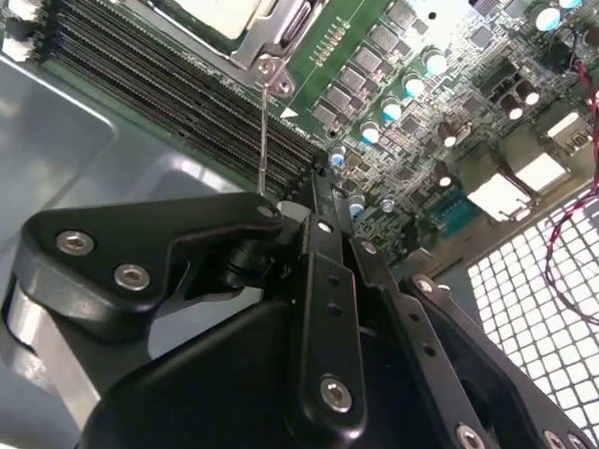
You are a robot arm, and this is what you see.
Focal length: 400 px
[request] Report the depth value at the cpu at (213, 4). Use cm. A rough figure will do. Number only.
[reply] 16
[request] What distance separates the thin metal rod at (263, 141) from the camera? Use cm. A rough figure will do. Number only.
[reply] 20
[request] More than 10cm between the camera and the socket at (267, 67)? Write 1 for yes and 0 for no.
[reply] 1
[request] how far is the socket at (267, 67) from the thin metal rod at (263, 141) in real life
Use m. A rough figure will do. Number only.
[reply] 0.04
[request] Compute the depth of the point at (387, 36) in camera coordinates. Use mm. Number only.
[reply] 160
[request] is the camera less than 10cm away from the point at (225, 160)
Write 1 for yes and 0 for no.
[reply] 0
